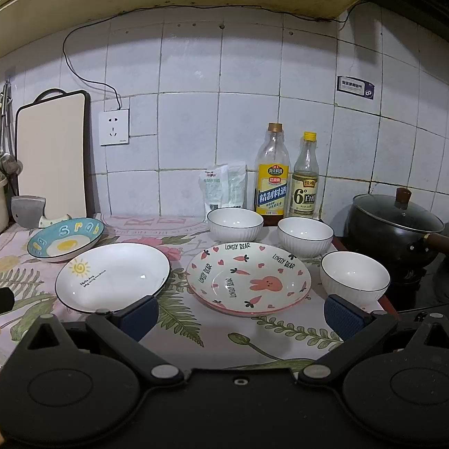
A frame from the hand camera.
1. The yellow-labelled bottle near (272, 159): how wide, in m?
Roughly 0.076 m.
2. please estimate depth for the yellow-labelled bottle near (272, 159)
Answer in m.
Around 0.599 m.
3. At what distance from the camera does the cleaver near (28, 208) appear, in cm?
Roughly 57.3 cm from the viewpoint.
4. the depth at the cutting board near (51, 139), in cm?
Estimated at 53.2 cm.
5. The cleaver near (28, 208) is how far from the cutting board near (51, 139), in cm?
About 21.8 cm, straight-line.
